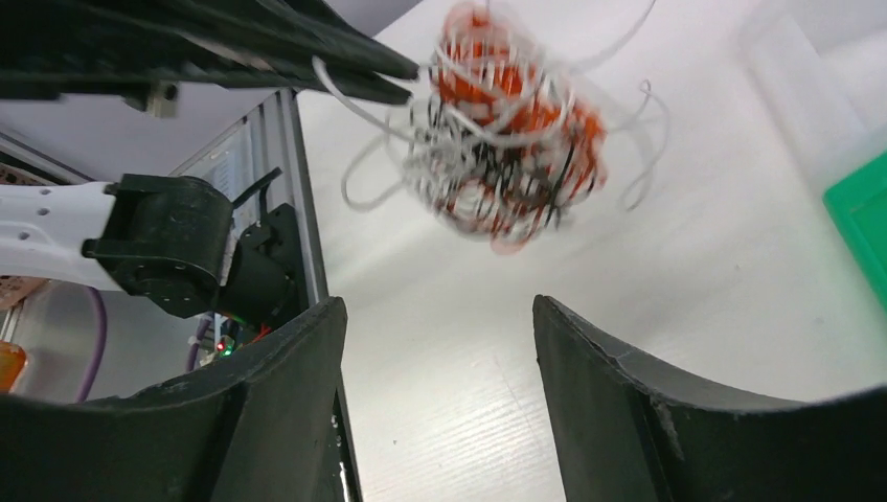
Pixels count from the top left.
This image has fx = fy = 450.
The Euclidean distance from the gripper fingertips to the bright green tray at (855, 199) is 20.0 centimeters.
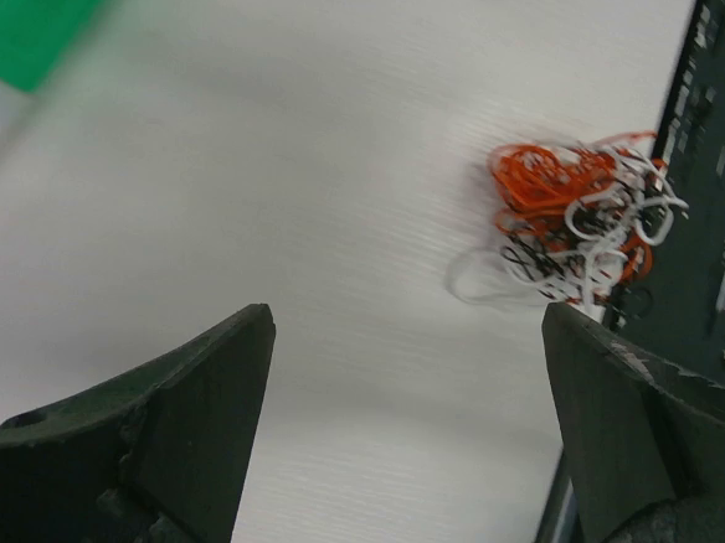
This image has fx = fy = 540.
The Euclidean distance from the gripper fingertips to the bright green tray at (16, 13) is 20.9 centimeters.
